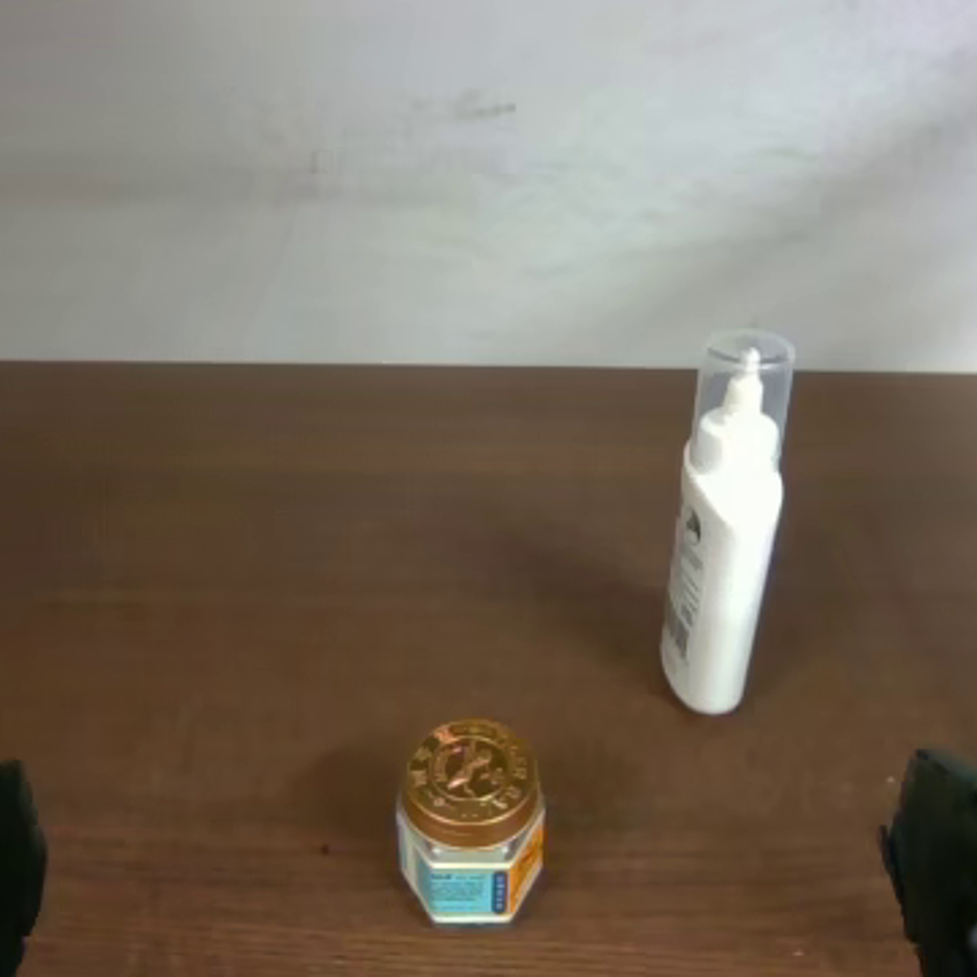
Using the gripper's own axes, the move from the fingertips to the small gold-lidded jar is 0.003 m left, 0.119 m down and 0.112 m forward.
To center on the white squeeze bottle, the arm must translate right.
